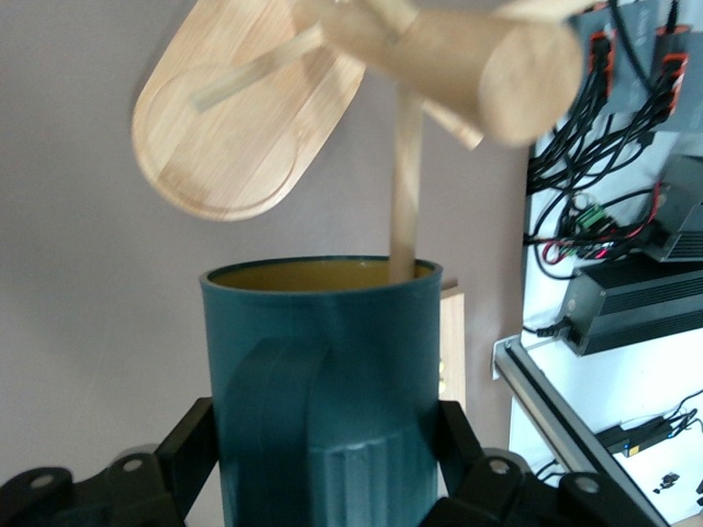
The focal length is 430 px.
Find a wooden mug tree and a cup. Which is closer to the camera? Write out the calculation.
Wooden mug tree: pixel (240, 142), depth ≈ 34.9 cm
Cup: pixel (323, 351), depth ≈ 9.9 cm
Depths: 9.9 < 34.9
Closer to the camera: cup
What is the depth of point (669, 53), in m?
0.391
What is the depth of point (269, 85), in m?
0.331
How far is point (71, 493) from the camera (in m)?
0.102
